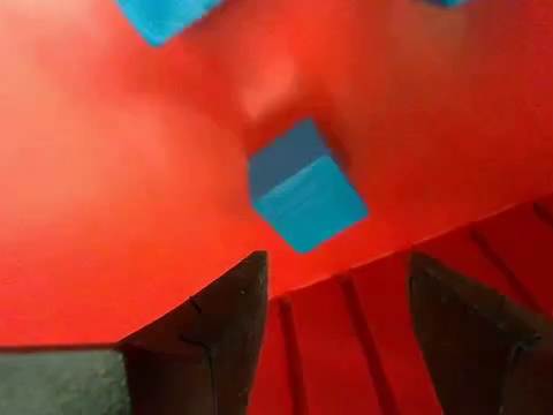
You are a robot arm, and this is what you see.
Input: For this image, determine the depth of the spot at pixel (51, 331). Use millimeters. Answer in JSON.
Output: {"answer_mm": 196}
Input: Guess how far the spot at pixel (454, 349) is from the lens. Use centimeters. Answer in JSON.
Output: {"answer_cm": 7.5}
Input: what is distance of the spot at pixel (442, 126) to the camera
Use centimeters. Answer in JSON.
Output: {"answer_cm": 15.4}
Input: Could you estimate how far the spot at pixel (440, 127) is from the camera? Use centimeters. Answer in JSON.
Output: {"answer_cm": 15.4}
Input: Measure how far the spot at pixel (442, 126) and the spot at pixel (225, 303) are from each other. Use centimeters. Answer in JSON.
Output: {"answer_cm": 12.5}
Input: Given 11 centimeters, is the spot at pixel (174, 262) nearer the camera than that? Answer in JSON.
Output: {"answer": false}
